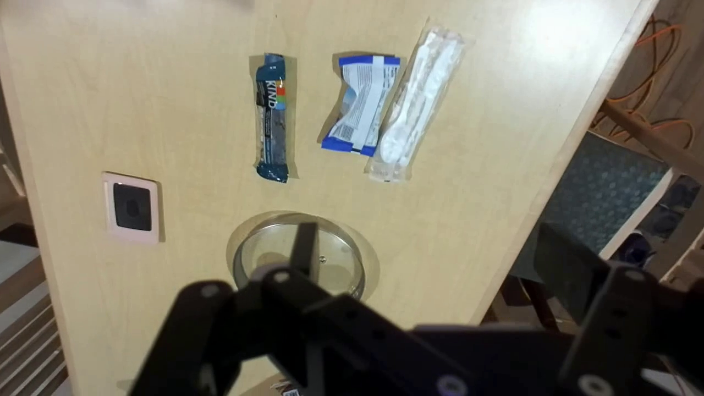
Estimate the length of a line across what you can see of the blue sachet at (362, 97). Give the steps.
True span ≈ 12.7 cm
Endpoints: (352, 152), (371, 54)
Span in the image = √((371 - 352)² + (152 - 54)²) = 100 px
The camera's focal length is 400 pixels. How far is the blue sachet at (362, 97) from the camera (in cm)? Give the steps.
Depth = focal length × true span / span in the image = 400 × 12.7 / 100 = 50.8 cm
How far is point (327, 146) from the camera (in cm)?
52.9
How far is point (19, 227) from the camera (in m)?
1.612
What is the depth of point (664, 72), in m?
1.207
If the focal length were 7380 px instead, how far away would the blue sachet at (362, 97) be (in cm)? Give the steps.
Depth = focal length × true span / span in the image = 7380 × 12.7 / 100 = 937.3 cm
